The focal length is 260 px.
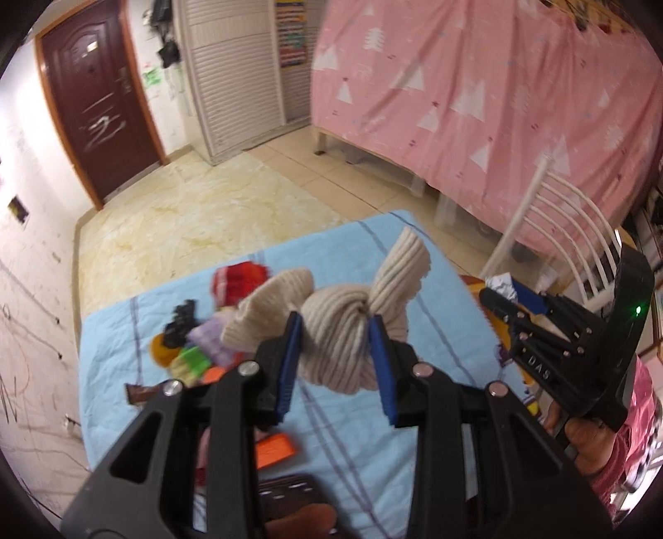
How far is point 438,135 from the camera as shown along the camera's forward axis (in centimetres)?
114.3

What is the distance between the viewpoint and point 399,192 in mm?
1619

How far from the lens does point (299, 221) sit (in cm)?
145.1

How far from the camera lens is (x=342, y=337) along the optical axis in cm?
11.1

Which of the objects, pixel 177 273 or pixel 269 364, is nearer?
pixel 269 364

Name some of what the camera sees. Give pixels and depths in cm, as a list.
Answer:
- knotted cloth [344, 332]: 11.2 cm
- table [186, 287]: 30.6 cm

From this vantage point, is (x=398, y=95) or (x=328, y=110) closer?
(x=398, y=95)

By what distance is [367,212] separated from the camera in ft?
4.920

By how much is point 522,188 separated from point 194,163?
2.437 meters

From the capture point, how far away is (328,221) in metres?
1.452

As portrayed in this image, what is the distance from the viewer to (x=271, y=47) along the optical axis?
1.460 m

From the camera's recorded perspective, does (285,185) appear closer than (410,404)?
No

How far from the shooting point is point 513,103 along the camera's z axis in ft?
2.621

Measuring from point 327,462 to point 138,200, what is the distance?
91.69 inches

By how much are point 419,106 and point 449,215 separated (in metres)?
0.630

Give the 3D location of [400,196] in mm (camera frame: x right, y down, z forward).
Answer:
(421, -426, 1588)

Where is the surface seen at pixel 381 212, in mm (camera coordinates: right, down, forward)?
(273, -295, 1506)

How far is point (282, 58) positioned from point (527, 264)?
2.408m
